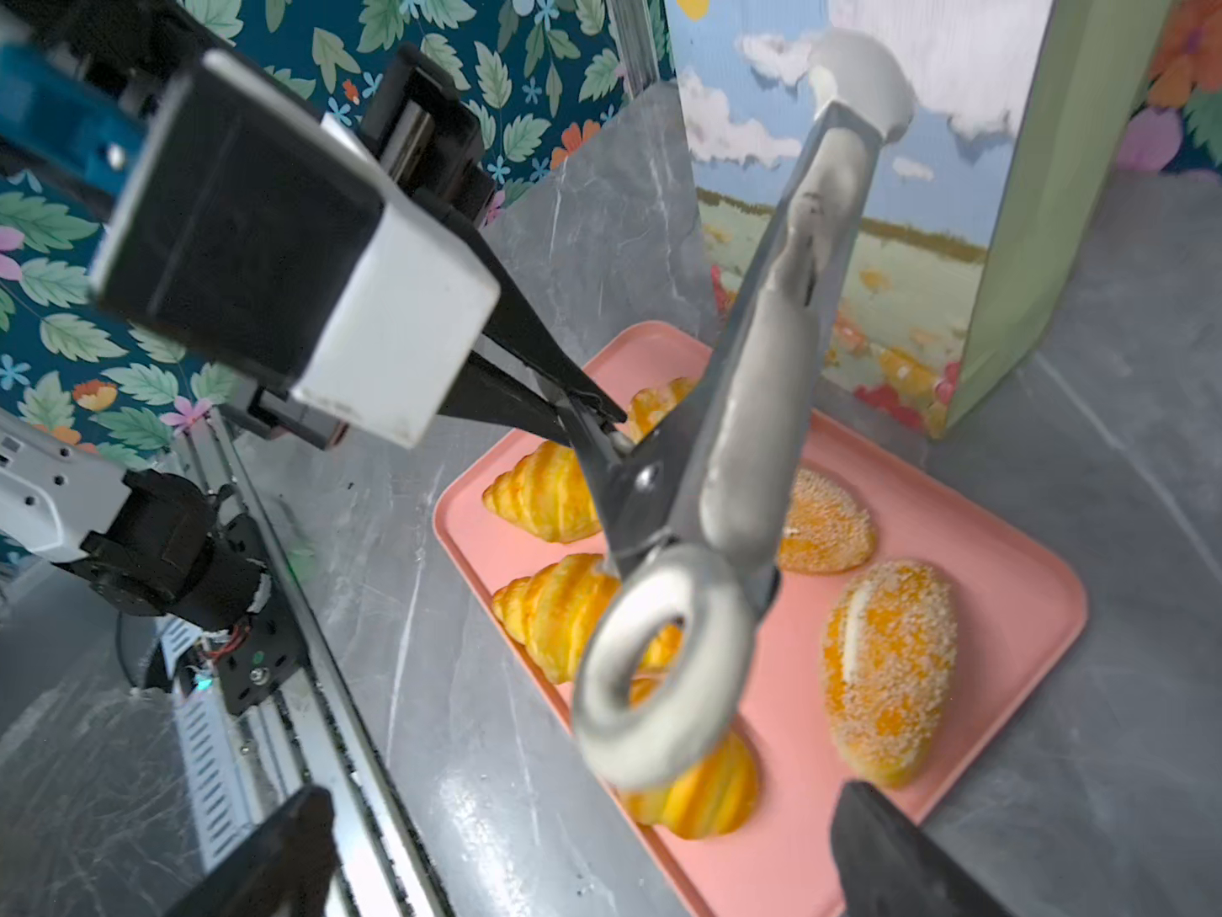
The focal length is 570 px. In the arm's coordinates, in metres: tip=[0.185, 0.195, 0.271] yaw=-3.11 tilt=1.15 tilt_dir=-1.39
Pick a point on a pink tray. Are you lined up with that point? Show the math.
Pink tray: pixel (757, 882)
Going straight down, the gripper lands at: (737, 908)
Offset right in the image ≈ 0.012 m
Offset up in the image ≈ 0.011 m
Image right, in the arm's axes = (cos(yaw), sin(yaw)) = (cos(-3.11), sin(-3.11)) = (-1.000, -0.032)
Image up, in the arm's axes = (-sin(yaw), cos(yaw)) = (0.032, -1.000)
Move = offset right · image right + offset up · image up = 0.012 · (-1.000, -0.032) + 0.011 · (0.032, -1.000) = (-0.012, -0.011) m
Goal = tip + move = (0.185, 0.195) + (-0.012, -0.011) = (0.173, 0.184) m
Length of the move = √((-0.012)² + (-0.011)²) = 0.016 m
Lined up (within 0.02 m)? 0.016 < 0.02, so yes
